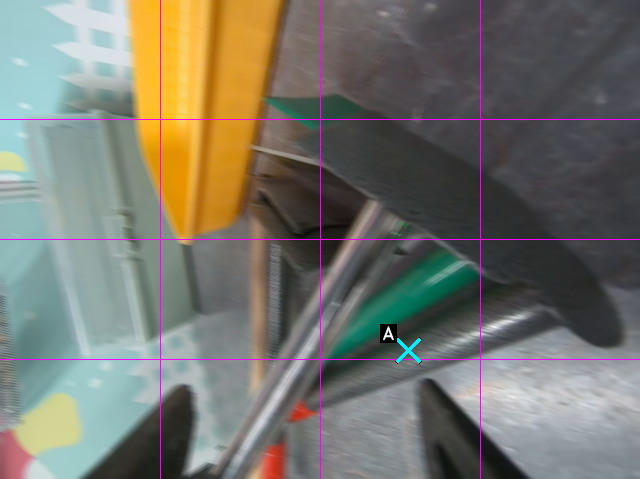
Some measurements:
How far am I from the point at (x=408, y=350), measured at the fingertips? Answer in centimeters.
approximately 8.2 centimetres
